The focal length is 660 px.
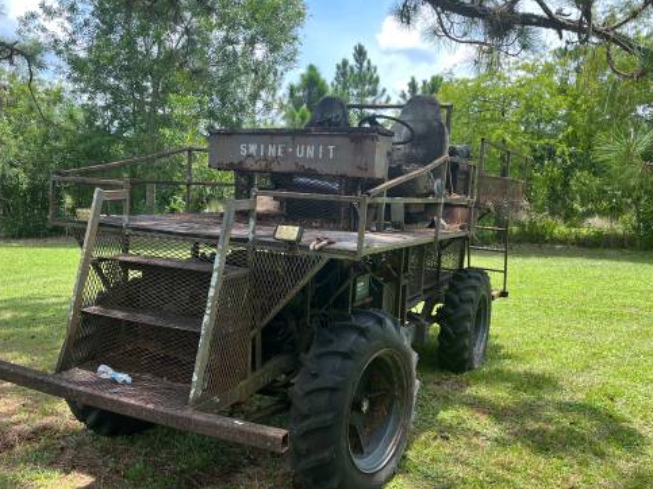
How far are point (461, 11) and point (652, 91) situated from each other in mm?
1764

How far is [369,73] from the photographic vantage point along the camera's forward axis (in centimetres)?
5644

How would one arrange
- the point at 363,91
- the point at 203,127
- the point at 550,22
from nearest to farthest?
the point at 550,22 → the point at 203,127 → the point at 363,91

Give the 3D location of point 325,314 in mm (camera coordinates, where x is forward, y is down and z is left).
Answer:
(3953, 414, 9)

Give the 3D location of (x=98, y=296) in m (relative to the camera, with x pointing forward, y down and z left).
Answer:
(3.72, 0.30, 1.30)

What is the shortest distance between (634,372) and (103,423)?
185 inches

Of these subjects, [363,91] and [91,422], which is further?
[363,91]

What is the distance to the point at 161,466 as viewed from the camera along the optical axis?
375cm

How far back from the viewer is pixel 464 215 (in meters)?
6.28

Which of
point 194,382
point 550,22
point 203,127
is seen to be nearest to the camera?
point 194,382

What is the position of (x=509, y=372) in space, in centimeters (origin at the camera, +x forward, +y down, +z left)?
(603, 115, -163)

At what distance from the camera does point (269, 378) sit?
3644mm

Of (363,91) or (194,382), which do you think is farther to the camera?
(363,91)

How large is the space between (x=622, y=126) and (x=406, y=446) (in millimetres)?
2290

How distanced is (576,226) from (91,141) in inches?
621

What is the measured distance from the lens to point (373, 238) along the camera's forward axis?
383 centimetres

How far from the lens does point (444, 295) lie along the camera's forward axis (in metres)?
5.88

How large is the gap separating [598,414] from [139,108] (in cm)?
1910

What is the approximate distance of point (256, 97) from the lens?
2318 centimetres

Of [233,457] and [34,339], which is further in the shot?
[34,339]

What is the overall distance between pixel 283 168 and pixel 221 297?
164 centimetres

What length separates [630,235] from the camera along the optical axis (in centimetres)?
2040

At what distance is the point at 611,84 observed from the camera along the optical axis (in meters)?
4.34
